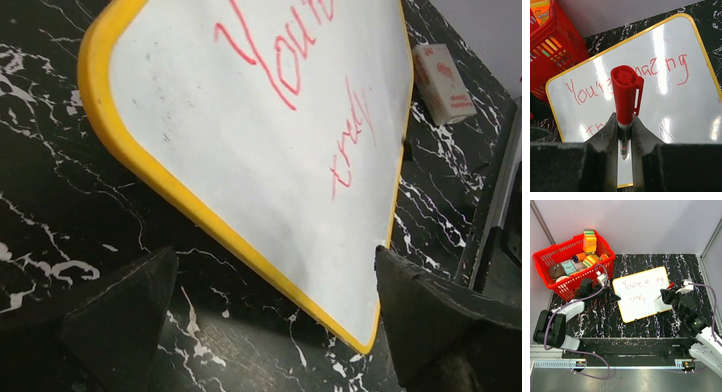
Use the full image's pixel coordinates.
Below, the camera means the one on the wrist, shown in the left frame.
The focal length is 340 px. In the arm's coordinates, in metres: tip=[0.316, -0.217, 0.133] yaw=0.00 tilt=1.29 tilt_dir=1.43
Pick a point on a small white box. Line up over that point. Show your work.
Small white box: at (441, 83)
Where the gripper would land: (271, 256)
Error right in the image: about 0.295 m
Error up in the image: about 0.302 m
Image right, in the arm's axes = (cos(yaw), sin(yaw)) = (cos(0.00), sin(0.00)) = (1.000, 0.000)
Image up, in the arm's axes = (-sin(yaw), cos(yaw)) = (0.000, 1.000)
Move = error right * image right + error up * image up = 0.295 * (1.000, 0.000) + 0.302 * (0.000, 1.000) = (0.295, 0.302) m
New position = tip + move = (0.316, -0.217) + (0.295, 0.302) = (0.611, 0.085) m
Distance to move = sqrt(0.295^2 + 0.302^2) = 0.422 m
Lined up already (within 0.02 m)? 0.422 >= 0.02, so no
